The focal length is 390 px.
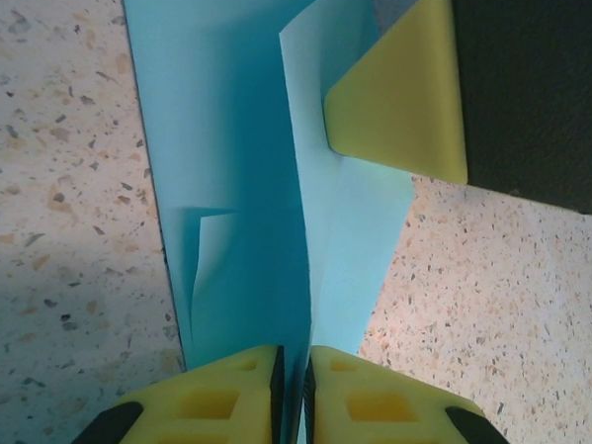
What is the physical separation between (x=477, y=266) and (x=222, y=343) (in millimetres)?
115

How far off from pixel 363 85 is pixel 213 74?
46 mm

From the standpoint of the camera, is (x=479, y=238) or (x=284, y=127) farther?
(x=479, y=238)

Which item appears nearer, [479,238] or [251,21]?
[251,21]

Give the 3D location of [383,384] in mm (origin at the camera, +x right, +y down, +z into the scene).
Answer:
(16, 29, 70)

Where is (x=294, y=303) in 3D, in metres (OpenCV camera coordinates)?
(-0.001, 0.023, 0.109)

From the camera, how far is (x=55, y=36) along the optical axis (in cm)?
8.4

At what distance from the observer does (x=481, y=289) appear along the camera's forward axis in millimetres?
160

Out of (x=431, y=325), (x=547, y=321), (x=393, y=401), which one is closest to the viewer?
(x=393, y=401)

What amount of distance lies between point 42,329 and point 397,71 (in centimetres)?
8.4

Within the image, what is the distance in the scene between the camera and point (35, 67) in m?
0.081

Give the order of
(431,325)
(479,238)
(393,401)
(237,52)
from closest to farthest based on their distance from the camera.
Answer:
(393,401)
(237,52)
(431,325)
(479,238)

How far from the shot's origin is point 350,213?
0.421 ft

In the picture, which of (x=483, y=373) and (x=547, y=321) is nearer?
(x=483, y=373)

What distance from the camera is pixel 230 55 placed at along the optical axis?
0.358 ft

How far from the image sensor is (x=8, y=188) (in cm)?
7.5

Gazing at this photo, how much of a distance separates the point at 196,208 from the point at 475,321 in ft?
0.396

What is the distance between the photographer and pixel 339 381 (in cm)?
7.0

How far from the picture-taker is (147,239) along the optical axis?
89 mm

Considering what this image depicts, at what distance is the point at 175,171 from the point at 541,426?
0.185 m

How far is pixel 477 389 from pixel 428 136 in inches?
4.83

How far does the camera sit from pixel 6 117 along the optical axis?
0.251 feet

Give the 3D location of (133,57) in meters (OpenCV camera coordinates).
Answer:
(-0.040, -0.040, 0.093)
